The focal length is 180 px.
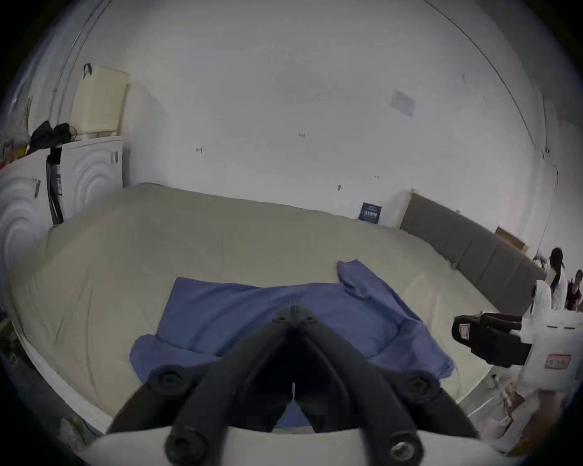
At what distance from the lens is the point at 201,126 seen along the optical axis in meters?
0.95

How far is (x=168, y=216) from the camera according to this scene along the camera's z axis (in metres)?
0.65

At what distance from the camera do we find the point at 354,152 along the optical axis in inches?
43.49

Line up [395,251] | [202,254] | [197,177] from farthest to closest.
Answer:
[197,177] > [395,251] > [202,254]

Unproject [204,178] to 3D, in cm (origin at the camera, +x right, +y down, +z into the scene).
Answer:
(-58.8, -36.8, 109.4)

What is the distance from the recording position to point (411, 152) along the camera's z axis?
111.3 centimetres

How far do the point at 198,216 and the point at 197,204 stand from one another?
0.559 feet

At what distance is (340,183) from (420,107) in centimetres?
95.5

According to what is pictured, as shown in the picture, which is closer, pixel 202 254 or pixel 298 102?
pixel 202 254

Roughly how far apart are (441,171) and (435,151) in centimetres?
20.2

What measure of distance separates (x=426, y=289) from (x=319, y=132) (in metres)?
1.05

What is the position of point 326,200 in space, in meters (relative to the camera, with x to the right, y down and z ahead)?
(0.244, -0.229, 1.236)

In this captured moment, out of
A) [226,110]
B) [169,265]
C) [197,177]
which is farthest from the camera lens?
[197,177]

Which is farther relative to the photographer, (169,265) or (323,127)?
(323,127)

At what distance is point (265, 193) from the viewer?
1.18 meters

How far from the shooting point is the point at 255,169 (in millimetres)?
1107

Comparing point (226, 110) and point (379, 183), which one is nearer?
point (226, 110)

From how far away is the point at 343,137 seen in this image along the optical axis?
1.06 metres

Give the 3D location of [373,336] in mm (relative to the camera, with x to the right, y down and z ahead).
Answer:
(186, 236, 341)

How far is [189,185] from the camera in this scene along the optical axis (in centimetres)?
110.3

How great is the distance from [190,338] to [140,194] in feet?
3.08

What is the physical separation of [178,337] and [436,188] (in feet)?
6.22

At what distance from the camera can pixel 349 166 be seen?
45.12 inches
